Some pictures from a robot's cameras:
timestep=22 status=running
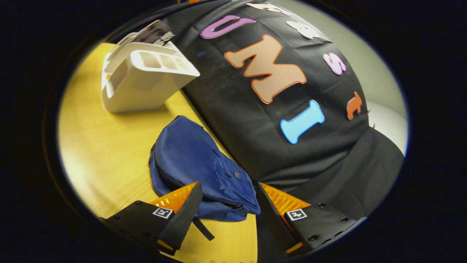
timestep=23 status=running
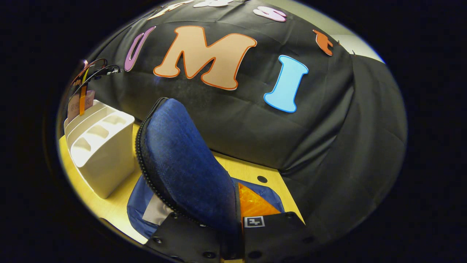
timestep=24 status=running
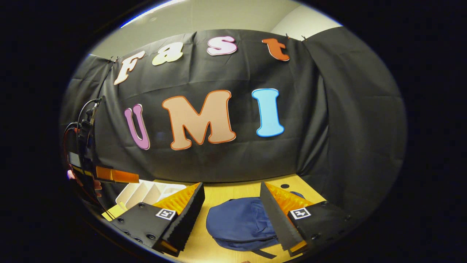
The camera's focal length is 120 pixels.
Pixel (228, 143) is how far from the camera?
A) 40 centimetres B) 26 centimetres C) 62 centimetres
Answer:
C) 62 centimetres
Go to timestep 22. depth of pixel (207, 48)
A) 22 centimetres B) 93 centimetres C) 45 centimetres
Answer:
C) 45 centimetres
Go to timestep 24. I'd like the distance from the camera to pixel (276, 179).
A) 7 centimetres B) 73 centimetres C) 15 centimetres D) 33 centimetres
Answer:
B) 73 centimetres
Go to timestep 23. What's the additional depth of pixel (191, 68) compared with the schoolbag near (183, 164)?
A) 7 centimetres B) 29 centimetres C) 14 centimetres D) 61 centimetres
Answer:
B) 29 centimetres
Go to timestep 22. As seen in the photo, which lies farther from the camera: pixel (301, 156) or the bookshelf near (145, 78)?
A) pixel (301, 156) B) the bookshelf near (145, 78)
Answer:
A) pixel (301, 156)
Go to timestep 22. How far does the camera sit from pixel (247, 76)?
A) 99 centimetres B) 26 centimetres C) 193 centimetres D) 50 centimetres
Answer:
D) 50 centimetres
